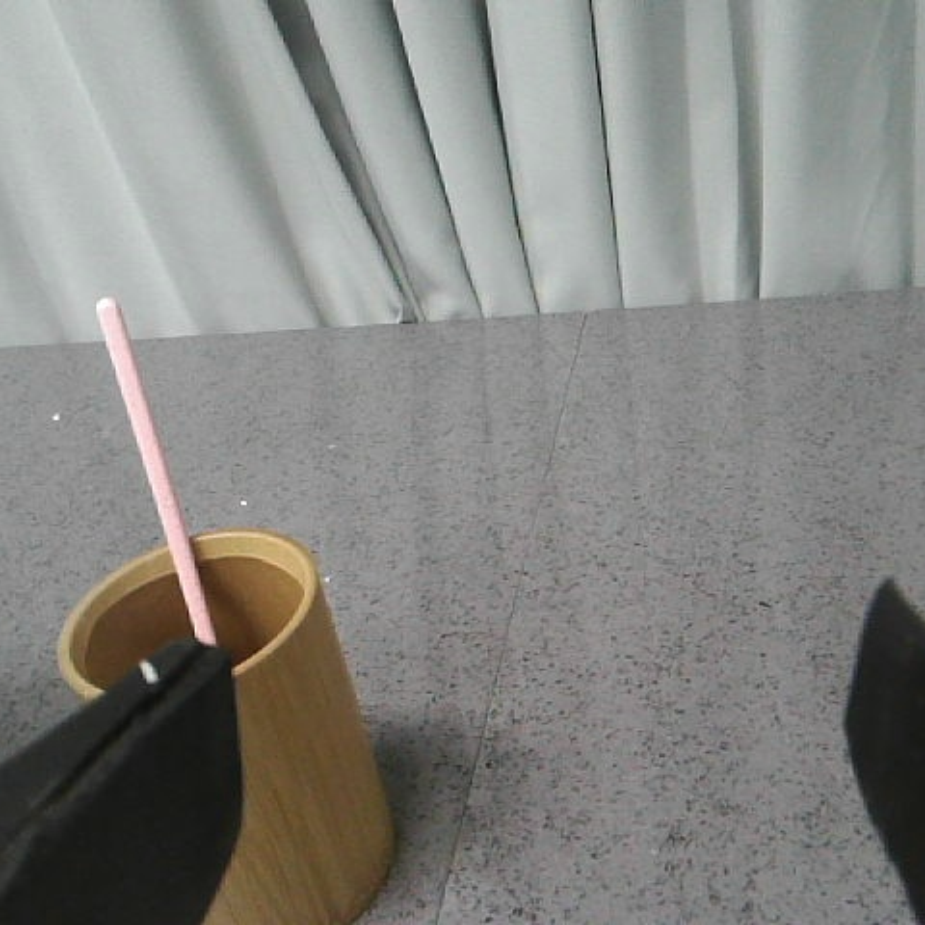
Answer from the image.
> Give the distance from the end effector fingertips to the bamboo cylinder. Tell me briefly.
About 23.6 centimetres.
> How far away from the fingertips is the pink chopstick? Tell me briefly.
Approximately 20.9 centimetres.
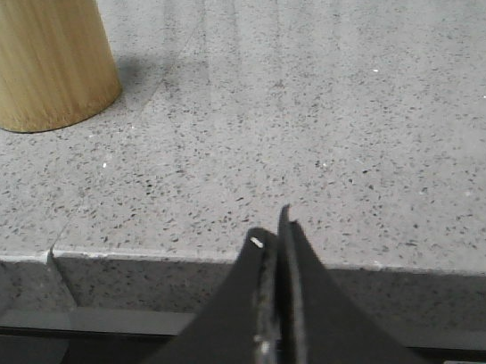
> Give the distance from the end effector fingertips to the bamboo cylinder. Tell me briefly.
About 19.2 centimetres.
